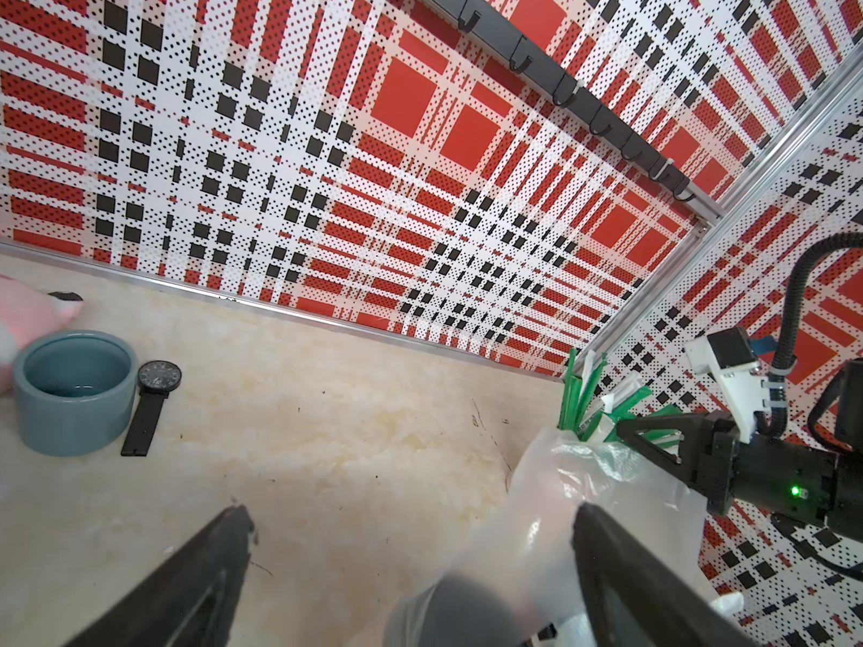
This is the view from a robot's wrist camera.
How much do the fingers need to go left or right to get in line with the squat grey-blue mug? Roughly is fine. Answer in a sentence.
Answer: My estimate is 30 centimeters left.
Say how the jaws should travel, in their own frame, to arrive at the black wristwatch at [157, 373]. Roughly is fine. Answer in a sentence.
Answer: Move the gripper 28 centimeters left, 14 centimeters down and 27 centimeters forward.
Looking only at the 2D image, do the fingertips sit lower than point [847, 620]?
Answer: No.
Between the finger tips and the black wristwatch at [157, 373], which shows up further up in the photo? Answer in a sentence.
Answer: In the photo, the black wristwatch at [157, 373] appears further up.
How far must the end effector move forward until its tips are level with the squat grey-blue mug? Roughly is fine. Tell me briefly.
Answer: Around 21 centimeters to go.
